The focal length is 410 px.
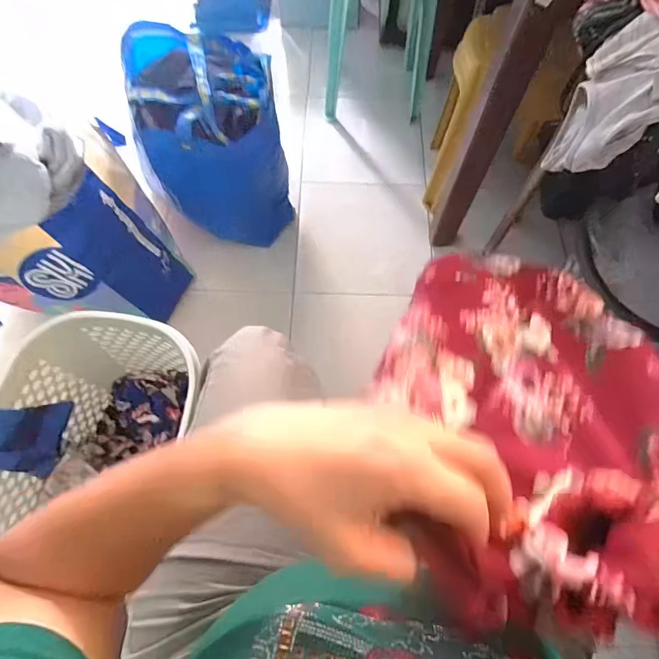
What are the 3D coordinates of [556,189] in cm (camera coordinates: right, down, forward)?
(66.7, -41.1, 119.5)

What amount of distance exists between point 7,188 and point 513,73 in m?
1.001

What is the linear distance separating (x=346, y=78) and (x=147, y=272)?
1244 mm

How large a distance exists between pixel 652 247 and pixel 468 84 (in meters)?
0.533

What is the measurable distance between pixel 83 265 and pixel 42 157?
8.31 inches

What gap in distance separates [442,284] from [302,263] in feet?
2.281

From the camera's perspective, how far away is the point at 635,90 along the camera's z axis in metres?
0.455

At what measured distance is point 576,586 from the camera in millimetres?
186

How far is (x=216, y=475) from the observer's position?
20.3cm

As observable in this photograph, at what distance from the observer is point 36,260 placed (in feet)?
2.602

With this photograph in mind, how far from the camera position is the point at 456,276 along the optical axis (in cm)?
51.4

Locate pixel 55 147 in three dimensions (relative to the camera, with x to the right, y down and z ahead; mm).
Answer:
(-532, -355, 793)

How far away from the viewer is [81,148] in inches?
32.48

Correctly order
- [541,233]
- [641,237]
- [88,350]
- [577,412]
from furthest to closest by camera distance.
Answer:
[541,233]
[641,237]
[88,350]
[577,412]

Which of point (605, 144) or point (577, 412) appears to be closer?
point (577, 412)

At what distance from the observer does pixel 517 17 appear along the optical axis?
0.655m

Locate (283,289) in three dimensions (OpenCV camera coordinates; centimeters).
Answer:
(-13.1, -11.3, 114.6)

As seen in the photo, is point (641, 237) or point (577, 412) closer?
point (577, 412)

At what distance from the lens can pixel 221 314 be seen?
1.107m

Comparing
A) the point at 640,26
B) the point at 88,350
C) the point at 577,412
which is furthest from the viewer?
the point at 88,350

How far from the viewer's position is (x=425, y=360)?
38.1 cm

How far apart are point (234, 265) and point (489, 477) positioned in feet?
3.430
